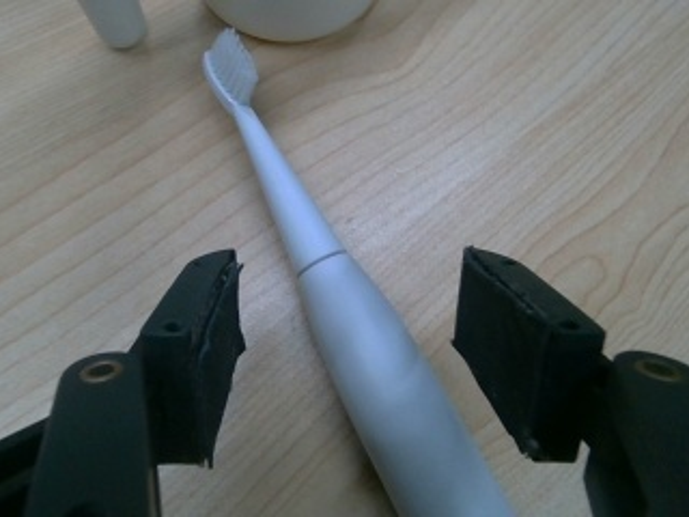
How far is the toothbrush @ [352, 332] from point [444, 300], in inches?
1.4 inches
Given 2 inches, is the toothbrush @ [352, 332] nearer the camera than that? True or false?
False
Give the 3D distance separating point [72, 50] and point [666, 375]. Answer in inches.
7.4 inches
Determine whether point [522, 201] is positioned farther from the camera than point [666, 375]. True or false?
True
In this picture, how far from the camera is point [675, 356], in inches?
5.7 inches
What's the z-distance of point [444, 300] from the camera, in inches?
5.6 inches
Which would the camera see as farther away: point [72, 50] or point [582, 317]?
Point [72, 50]
